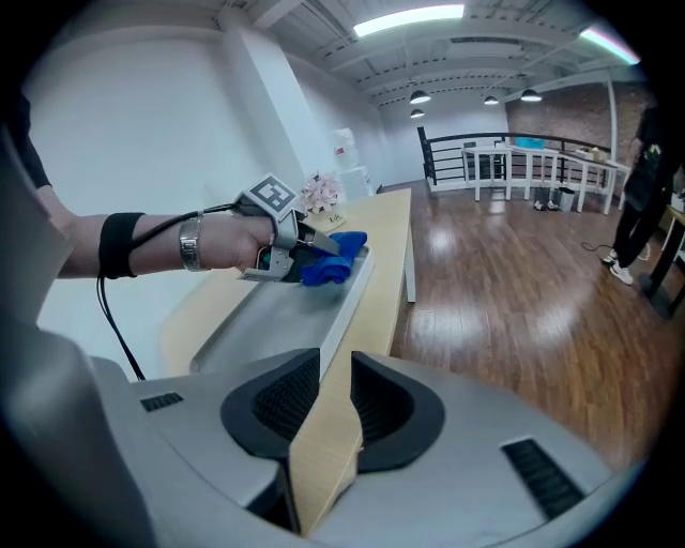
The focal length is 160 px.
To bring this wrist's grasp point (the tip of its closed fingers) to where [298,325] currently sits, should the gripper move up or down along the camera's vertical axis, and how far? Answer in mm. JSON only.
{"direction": "down", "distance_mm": 37}

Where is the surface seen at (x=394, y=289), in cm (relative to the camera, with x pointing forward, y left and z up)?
(26.1, -9.3, -3.0)

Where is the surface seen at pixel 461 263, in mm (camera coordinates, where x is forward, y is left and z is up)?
(1181, -1049, 66)

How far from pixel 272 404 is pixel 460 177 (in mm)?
3727

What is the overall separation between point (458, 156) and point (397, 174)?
1815 millimetres

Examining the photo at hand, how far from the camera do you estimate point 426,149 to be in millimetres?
2617

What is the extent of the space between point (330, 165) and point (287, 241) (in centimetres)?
164.2

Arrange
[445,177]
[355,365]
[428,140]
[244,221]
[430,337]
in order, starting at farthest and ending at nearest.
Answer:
[445,177] → [428,140] → [430,337] → [244,221] → [355,365]

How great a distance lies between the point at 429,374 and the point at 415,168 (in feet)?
16.32

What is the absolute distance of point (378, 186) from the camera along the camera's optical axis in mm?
3722

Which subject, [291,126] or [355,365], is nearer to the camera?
[355,365]

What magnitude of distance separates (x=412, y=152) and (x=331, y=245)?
4.84 meters

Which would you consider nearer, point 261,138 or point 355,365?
point 355,365

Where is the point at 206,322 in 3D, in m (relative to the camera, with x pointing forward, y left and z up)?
(0.387, 0.393, -0.152)

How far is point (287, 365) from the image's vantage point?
0.240 ft

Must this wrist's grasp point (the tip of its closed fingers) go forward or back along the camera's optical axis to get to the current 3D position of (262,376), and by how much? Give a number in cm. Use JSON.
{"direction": "back", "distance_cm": 4.8}

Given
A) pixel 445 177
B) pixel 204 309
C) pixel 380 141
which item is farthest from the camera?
pixel 380 141

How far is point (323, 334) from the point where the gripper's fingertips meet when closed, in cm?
12.4

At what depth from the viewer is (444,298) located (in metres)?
1.02

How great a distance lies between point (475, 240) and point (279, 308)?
183.9 centimetres

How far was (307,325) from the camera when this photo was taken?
248 mm

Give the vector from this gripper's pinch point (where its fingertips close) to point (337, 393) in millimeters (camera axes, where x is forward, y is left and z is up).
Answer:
(57, -6, -90)

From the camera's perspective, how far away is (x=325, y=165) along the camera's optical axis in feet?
4.63

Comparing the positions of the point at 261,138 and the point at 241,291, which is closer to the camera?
the point at 241,291

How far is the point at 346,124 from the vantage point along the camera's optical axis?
2.71m

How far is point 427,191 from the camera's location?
2.80 m

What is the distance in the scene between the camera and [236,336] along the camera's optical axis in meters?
0.28
